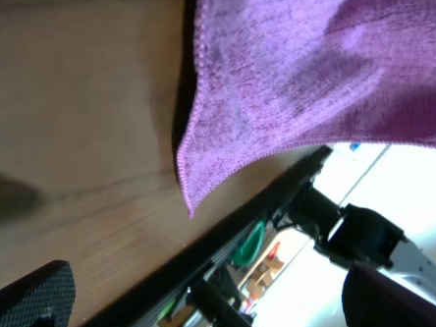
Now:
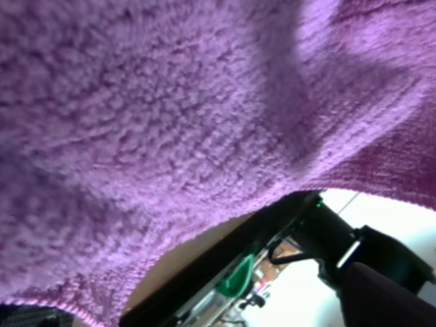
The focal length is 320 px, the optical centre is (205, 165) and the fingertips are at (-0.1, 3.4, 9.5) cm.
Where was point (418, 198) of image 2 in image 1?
[381, 138]
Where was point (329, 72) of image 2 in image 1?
[329, 58]
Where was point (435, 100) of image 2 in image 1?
[386, 79]
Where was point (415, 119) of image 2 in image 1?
[376, 92]
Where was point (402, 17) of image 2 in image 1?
[370, 28]
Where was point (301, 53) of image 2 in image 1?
[314, 46]
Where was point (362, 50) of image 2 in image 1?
[349, 47]
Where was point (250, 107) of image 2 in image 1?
[291, 70]
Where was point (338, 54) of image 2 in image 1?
[335, 49]
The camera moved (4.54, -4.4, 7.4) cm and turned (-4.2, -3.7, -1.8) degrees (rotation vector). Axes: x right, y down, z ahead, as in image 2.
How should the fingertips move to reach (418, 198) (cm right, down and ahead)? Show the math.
Same point in image 1: (381, 138)
Lens distortion: small
Corrected for the turn = (381, 138) rotated by (4.2, 3.7, 1.8) degrees = (412, 119)
Shift in y = 119 - 198 = -79 px
Pixels from centre = 119 - 165 = -46 px
Depth = (focal length × move down - pixels from centre × move ahead) / shift = (320 × (-4.4) - (-46) × 7.4) / (-79) = (-1408 - (-340.4)) / (-79) = -1067.6 / (-79) = 13.5 cm
Right of the camera = (x - centre x) × depth / focal length = (418 - 205) × 13.5 / 320 = 9.0 cm
Down from the camera = (y - centre y) × depth / focal length = (198 - 165) × 13.5 / 320 = 1.4 cm
Offset = (right, down, depth) - fingertips = (9.0, 1.4, 13.5) - (-0.1, 3.4, 9.5) = (9.1, -2.0, 4.0) cm
Is that point where the fingertips would close? no
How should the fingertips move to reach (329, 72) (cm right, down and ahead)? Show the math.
Same point in image 1: (329, 58)
Lens distortion: small
Corrected for the turn = (329, 58) rotated by (4.2, 3.7, 1.8) degrees = (361, 32)
Shift in y = 32 - 72 = -40 px
Pixels from centre = 32 - 165 = -133 px
Depth = (focal length × move down - pixels from centre × move ahead) / shift = (320 × (-4.4) - (-133) × 7.4) / (-40) = (-1408 - (-984.2)) / (-40) = -423.8 / (-40) = 10.6 cm
Right of the camera = (x - centre x) × depth / focal length = (329 - 205) × 10.6 / 320 = 4.1 cm
Down from the camera = (y - centre y) × depth / focal length = (72 - 165) × 10.6 / 320 = -3.1 cm
Offset = (right, down, depth) - fingertips = (4.1, -3.1, 10.6) - (-0.1, 3.4, 9.5) = (4.2, -6.5, 1.1) cm
Is that point where the fingertips would close? no
